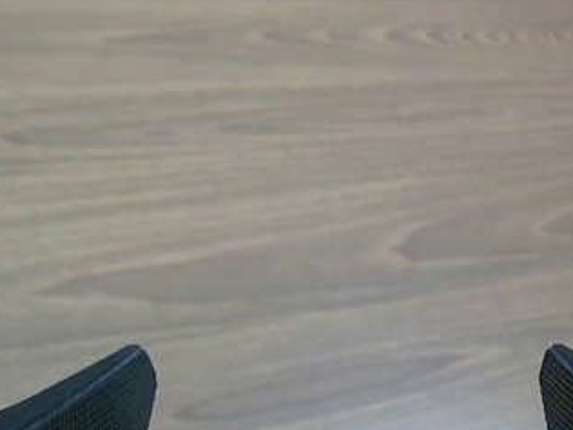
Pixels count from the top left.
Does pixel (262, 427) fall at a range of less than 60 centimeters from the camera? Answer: Yep.
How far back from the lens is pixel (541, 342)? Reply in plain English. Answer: Pixel (541, 342) sits 39.6 centimeters from the camera.
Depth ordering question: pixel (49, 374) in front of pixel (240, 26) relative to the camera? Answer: Yep.
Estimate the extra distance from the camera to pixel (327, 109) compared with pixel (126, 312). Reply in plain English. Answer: Taking pixel (126, 312) as the reference, pixel (327, 109) is farther away by 10.5 centimeters.
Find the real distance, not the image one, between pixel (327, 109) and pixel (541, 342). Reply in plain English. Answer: A string stretched from pixel (327, 109) to pixel (541, 342) would measure 19.6 centimeters.
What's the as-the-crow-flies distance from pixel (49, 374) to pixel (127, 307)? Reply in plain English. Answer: As the crow flies, pixel (49, 374) to pixel (127, 307) is 4.8 centimeters.
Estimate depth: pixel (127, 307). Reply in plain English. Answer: The camera's distance to pixel (127, 307) comes out to 35.5 centimeters.
